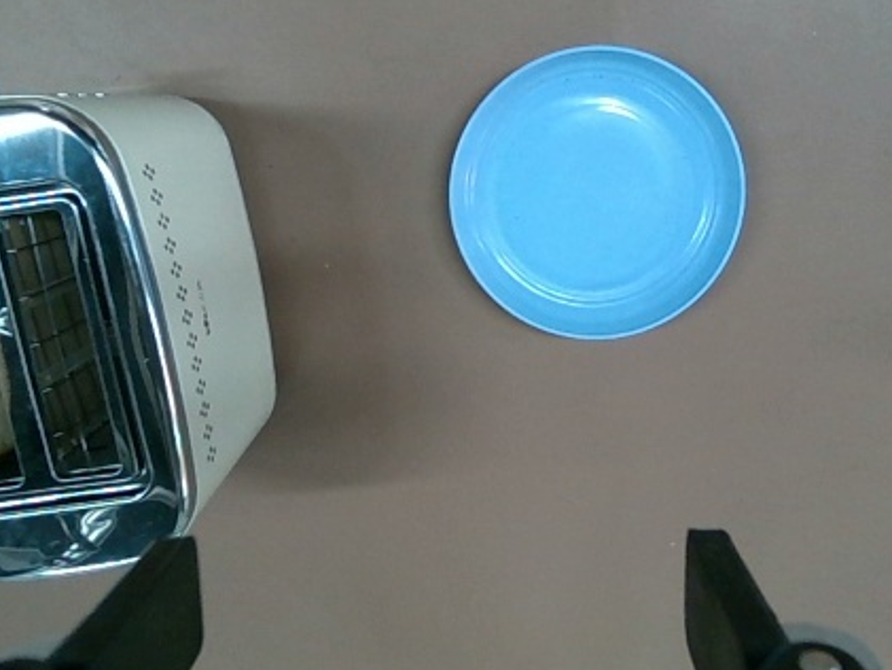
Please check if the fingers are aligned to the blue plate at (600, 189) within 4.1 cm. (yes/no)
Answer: No
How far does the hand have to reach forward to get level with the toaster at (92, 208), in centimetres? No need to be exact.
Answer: ~24 cm
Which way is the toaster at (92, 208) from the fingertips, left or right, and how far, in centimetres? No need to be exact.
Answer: 19 cm left
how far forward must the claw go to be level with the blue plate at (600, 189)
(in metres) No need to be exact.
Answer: ~0.41 m
